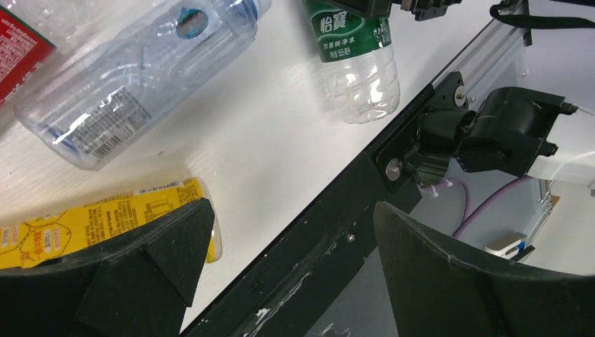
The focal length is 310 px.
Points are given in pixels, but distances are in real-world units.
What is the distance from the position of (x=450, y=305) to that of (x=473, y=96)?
49.9cm

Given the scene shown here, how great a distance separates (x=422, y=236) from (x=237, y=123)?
21.8cm

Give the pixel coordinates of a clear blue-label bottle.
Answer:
(133, 77)

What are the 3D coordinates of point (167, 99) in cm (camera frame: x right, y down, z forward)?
(-9.3, -5.1, 21.1)

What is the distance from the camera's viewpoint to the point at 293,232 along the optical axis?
0.342m

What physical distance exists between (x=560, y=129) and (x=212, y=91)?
0.321 meters

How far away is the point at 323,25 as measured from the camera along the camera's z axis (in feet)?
0.829

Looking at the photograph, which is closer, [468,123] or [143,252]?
[143,252]

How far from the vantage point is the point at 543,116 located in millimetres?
292

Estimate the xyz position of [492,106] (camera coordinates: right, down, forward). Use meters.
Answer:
(0.201, -0.069, 0.319)

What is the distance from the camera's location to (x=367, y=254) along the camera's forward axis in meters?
0.418

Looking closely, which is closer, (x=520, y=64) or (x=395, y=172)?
(x=395, y=172)

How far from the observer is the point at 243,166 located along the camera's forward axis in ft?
0.957

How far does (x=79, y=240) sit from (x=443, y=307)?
197 mm

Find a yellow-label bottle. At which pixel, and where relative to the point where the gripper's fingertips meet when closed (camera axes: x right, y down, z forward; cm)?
(85,221), offset (-12.9, 1.4, 3.6)

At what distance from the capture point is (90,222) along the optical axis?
0.186 m

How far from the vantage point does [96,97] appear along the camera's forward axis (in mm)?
191

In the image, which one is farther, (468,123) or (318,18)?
(468,123)

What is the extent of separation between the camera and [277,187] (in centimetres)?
31.8
